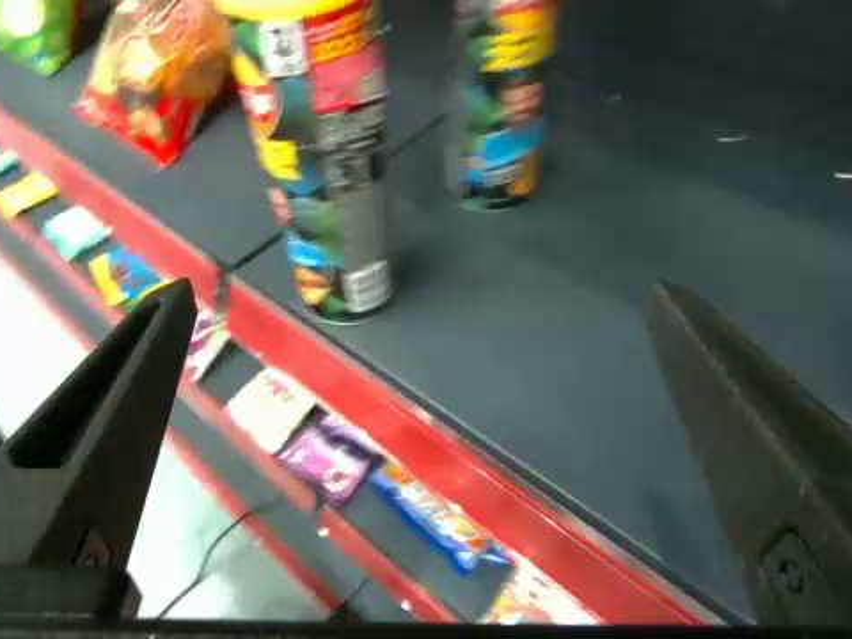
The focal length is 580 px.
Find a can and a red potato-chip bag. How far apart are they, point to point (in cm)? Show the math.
Can: pixel (504, 27), depth ≈ 32.8 cm
Red potato-chip bag: pixel (157, 78), depth ≈ 51.2 cm
Offset in the image plane ≈ 27.0 cm
Depth offset = 51.2 - 32.8 = 18.4 cm
Distance = sqrt(offset in the image plane^2 + depth offset^2) = sqrt(27.0^2 + 18.4^2) = 32.7 cm
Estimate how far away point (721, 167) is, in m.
0.424
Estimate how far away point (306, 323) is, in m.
0.388
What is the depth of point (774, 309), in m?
0.351
